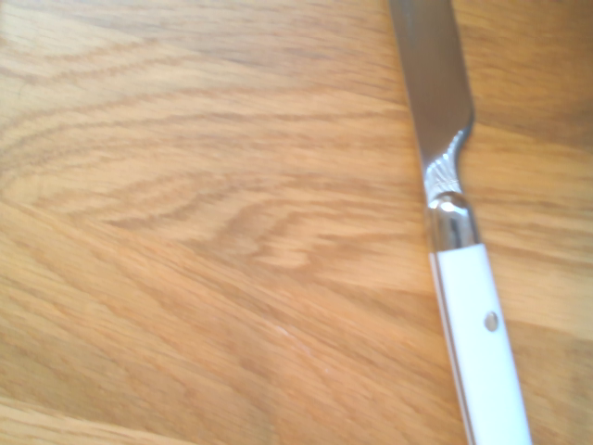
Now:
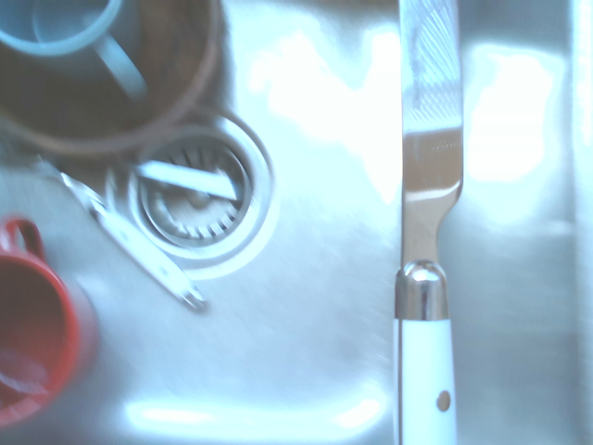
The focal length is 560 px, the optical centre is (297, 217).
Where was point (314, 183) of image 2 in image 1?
out of view
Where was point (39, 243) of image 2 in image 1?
out of view
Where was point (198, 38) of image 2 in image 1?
out of view
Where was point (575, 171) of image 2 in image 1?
out of view
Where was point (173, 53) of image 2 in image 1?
out of view
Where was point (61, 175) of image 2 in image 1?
out of view
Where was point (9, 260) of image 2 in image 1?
out of view
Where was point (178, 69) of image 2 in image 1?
out of view
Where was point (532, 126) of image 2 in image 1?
out of view
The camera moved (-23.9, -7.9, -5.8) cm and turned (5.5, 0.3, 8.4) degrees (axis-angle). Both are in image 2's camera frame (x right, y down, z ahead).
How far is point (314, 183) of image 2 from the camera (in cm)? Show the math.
Same point in image 1: out of view, so can't triangulate
Estimated depth ≈ 40.3 cm
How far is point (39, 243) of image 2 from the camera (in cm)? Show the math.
Same point in image 1: out of view, so can't triangulate
Estimated depth ≈ 37.8 cm
